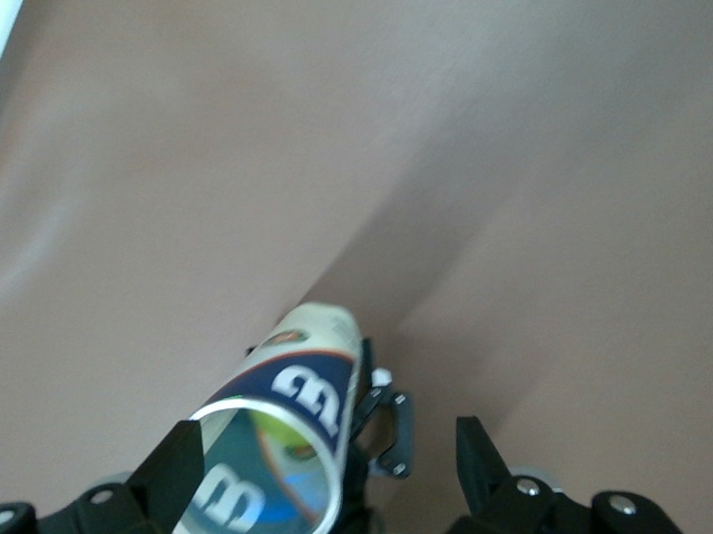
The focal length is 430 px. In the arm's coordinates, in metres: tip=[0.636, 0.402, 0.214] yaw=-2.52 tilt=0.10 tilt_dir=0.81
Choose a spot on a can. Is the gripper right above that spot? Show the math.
Can: at (263, 470)
Spot straight below the gripper: (330, 425)
Offset right in the picture ≈ -0.029 m
Offset up in the picture ≈ -0.023 m
Picture right, in the arm's axes = (cos(yaw), sin(yaw)) = (cos(-2.52), sin(-2.52)) = (-0.813, -0.582)
Picture up, in the arm's axes = (-sin(yaw), cos(yaw)) = (0.582, -0.813)
Move = offset right × picture right + offset up × picture up = -0.029 × (-0.813, -0.582) + (-0.023) × (0.582, -0.813) = (0.010, 0.036) m
Goal = tip + move = (0.636, 0.402) + (0.010, 0.036) = (0.646, 0.438) m
Distance to move = √(0.010² + 0.036²) = 0.037 m
Lined up (within 0.02 m)? 0.037 ≥ 0.02, so no
